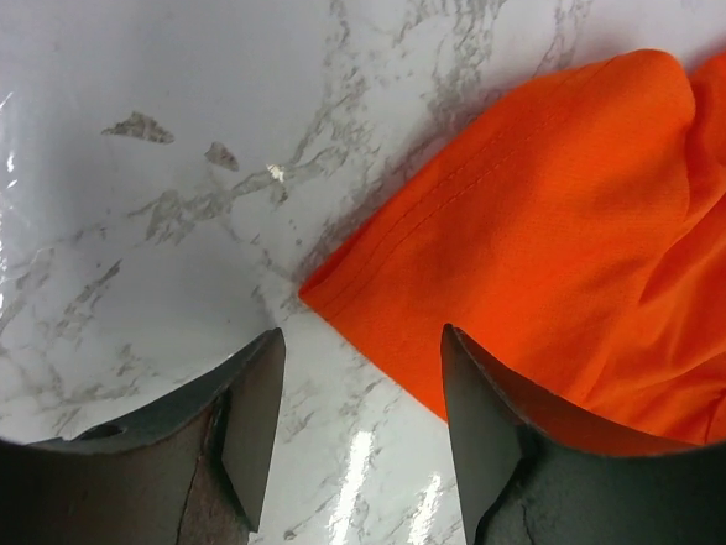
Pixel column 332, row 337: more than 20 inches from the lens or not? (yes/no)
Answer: No
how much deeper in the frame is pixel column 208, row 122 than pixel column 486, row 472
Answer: About 1.2 inches
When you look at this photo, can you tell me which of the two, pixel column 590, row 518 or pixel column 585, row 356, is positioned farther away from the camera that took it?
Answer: Pixel column 585, row 356
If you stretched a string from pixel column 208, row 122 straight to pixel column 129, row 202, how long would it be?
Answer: About 1.1 inches
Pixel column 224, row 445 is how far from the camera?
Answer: About 3.4 inches
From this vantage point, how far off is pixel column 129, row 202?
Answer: About 4.8 inches
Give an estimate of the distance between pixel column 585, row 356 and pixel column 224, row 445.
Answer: About 6.0 inches
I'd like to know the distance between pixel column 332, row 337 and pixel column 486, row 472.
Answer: About 3.2 inches
